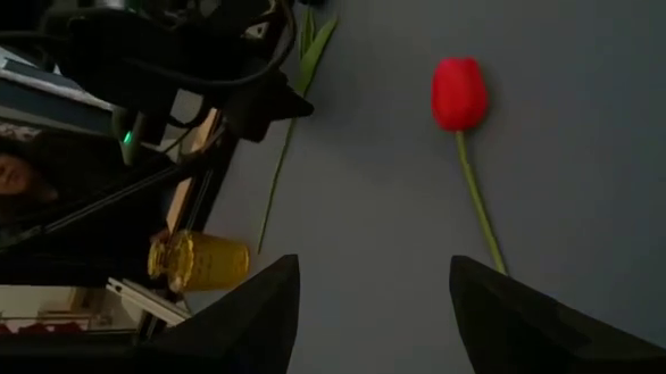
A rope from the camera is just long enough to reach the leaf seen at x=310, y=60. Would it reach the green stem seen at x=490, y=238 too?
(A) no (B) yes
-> (B) yes
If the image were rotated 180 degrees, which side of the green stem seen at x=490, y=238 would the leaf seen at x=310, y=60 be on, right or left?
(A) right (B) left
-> (A) right
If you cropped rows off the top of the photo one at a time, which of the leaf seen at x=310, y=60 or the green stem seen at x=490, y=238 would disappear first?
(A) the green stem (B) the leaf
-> (B) the leaf
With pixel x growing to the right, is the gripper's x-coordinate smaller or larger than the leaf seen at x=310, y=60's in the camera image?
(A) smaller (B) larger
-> (B) larger
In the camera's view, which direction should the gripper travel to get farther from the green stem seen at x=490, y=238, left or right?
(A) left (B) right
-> (A) left
